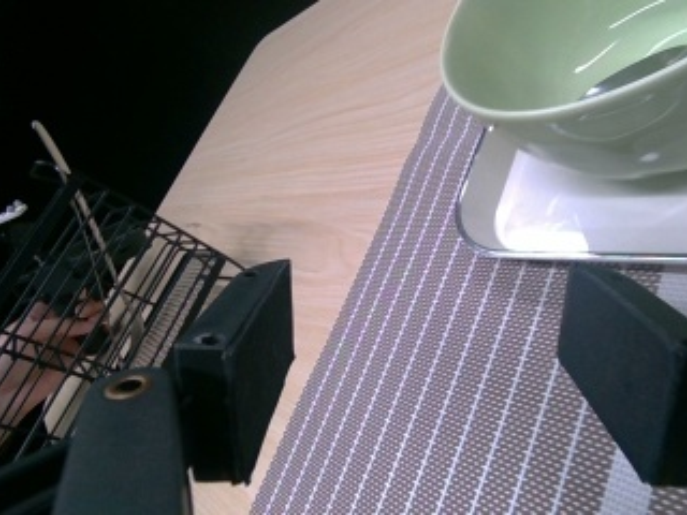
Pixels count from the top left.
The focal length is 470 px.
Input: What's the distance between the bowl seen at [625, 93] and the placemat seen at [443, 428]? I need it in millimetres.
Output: 128 millimetres
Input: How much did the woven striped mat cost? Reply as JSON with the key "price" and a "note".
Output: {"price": null, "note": "The photo doesn't show what the mat cost, so I can't tell."}
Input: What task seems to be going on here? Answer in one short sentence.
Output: A gripper seems to be reaching toward tableware on a table, perhaps to pick it up or move it.
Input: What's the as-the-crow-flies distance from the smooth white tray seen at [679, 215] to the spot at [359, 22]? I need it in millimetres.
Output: 395 millimetres
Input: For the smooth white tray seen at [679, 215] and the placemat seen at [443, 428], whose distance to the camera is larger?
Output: the placemat
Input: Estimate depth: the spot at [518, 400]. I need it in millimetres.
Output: 156 millimetres
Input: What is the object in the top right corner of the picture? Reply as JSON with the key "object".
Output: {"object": "bowl"}
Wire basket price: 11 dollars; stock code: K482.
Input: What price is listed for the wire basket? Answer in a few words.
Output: 11 dollars
